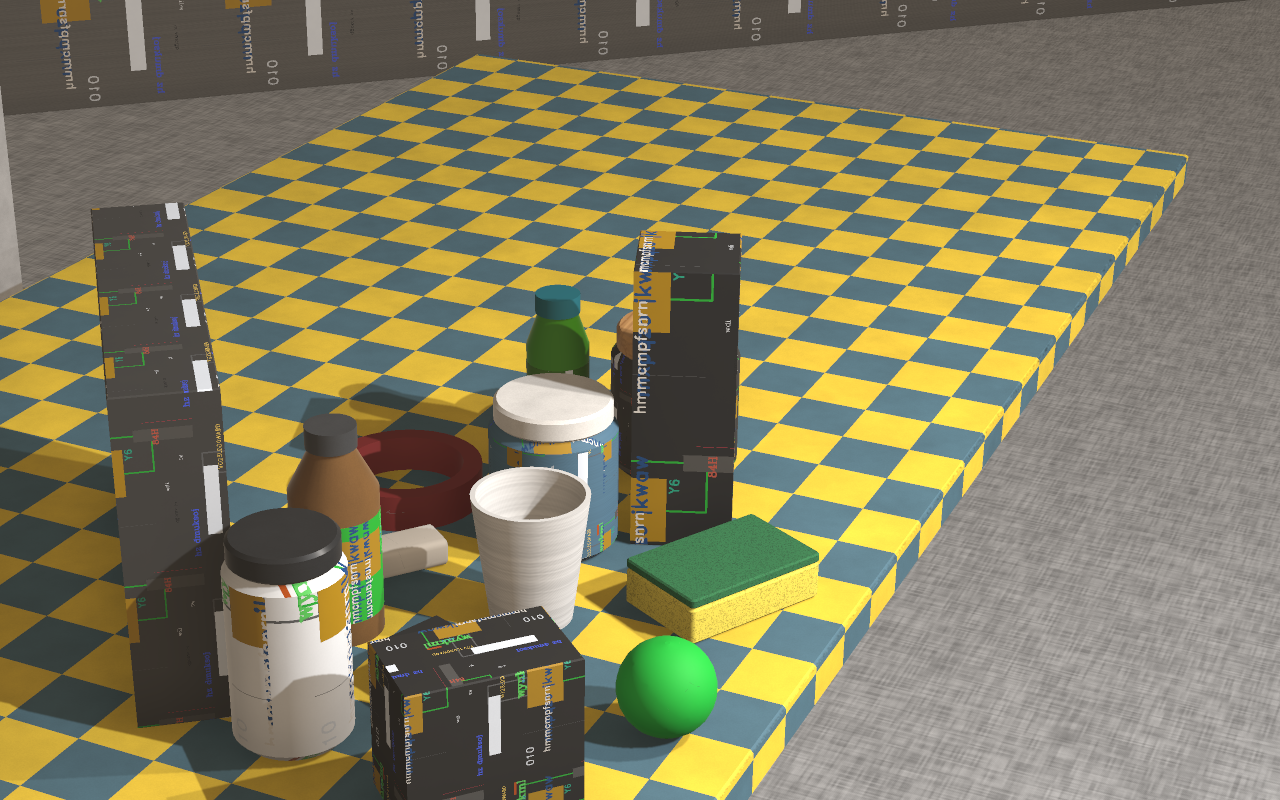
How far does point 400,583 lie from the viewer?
134.6 centimetres

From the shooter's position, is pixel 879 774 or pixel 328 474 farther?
pixel 879 774

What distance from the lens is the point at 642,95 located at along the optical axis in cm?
227.4

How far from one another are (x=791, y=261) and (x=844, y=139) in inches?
13.35

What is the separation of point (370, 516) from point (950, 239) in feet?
2.62

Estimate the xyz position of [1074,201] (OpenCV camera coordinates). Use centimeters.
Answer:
(39.2, -17.9, 199.5)

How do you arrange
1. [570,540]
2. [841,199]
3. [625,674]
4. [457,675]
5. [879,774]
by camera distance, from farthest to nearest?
[879,774] → [841,199] → [570,540] → [625,674] → [457,675]

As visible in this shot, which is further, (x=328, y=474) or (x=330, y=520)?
(x=328, y=474)

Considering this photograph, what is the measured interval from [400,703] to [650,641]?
16.4 cm

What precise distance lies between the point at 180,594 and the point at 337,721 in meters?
0.11

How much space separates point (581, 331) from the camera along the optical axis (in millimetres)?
1470

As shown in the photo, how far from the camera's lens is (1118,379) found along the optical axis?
3.32 metres

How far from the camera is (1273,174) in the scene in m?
4.20

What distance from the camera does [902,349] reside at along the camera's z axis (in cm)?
168.3

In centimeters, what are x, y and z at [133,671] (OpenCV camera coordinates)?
(-27.1, 14.5, 118.2)

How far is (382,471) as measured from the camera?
4.860ft

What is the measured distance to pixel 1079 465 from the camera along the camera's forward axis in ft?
10.02
